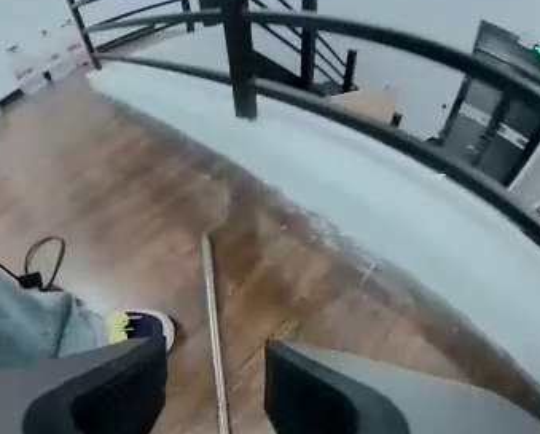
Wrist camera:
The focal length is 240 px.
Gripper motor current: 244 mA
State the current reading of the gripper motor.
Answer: 244 mA
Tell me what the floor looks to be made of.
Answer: The floor looks like brown wood or a wood-effect laminate.
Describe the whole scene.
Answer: The camera looks down at a brown wood-look floor beside a curved white edge with dark railings. A thin pale rod lies or stands between the two dark gripper jaws, and a person's leg and shoe show on the left. Beyond the railings are white walls and a dark grey door at the upper right.
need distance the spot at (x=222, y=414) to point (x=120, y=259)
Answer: 15.5 inches.
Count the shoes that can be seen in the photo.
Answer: There is one shoe visible.
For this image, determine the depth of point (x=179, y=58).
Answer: 51.0 inches.
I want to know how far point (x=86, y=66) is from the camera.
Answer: 51.0 inches.
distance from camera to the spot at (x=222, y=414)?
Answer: 13.1 inches.
